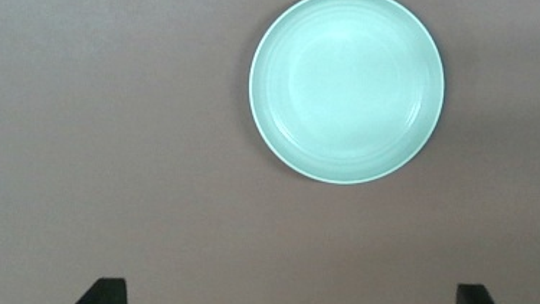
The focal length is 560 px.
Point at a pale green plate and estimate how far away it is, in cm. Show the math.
Location: (346, 77)
Edge pixels: (249, 87), (442, 87)
Apparent size = 442 − 249 = 193 px
Physical size ≈ 18.0 cm
Depth = focal length × physical size / apparent size = 560 × 18.0 / 193 = 52.2 cm
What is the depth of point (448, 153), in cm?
54.5
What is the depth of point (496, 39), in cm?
52.8
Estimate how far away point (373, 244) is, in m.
0.559
